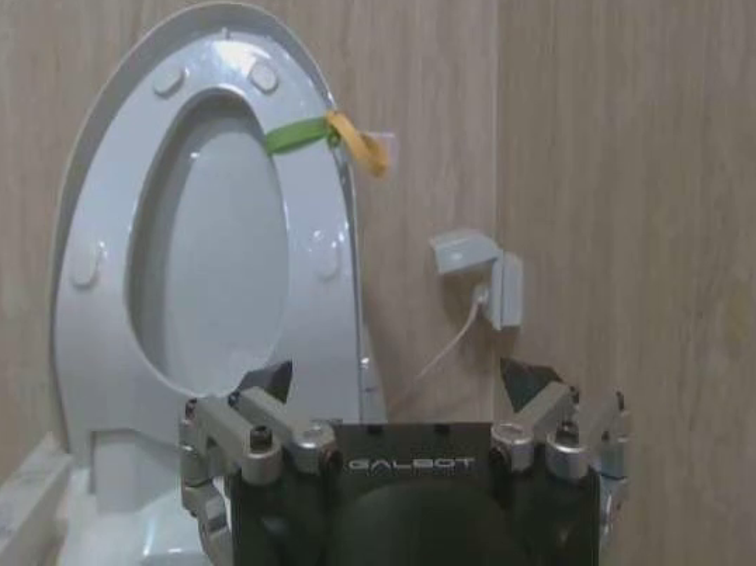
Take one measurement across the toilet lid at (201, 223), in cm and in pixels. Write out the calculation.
Actual size ≈ 37.7 cm
Opposite edges: (54, 238), (354, 209)
Apparent size = √((354 − 54)² + (238 − 209)²) = 301 px
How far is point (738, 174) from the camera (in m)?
0.367
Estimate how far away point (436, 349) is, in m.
0.960
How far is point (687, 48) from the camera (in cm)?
42.1
